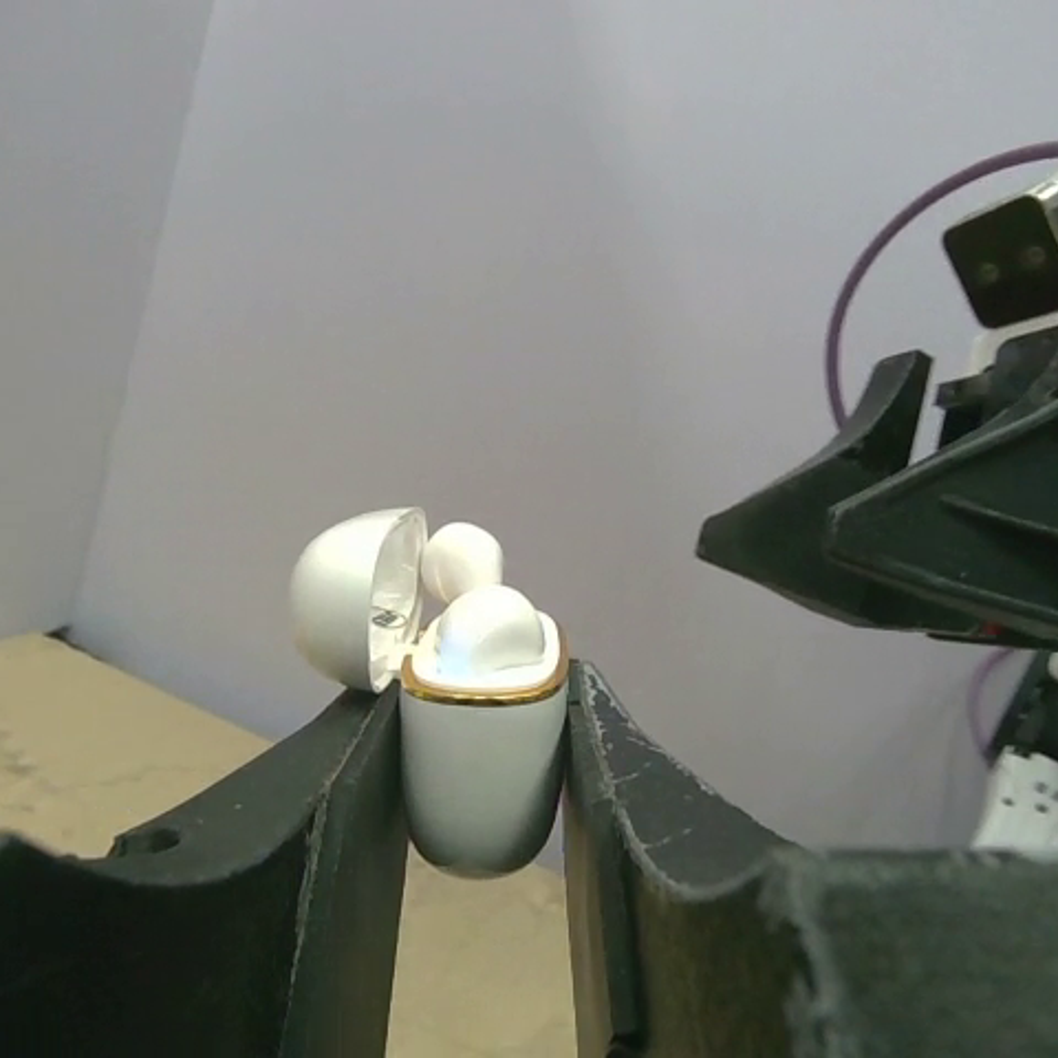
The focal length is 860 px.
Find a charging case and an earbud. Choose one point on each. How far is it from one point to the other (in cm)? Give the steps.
Charging case: at (483, 761), depth ~ 10.7 cm
Earbud: at (463, 560), depth ~ 14.2 cm
Offset in the image plane ~ 2.5 cm
Depth offset = 14.2 - 10.7 = 3.5 cm
Straight-line distance = sqrt(offset in the image plane**2 + depth offset**2) = sqrt(2.5**2 + 3.5**2) = 4.3 cm
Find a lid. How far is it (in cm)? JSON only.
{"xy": [355, 585], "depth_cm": 11.0}
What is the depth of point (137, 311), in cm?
82.0
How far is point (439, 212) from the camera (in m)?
0.737
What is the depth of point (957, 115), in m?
0.626
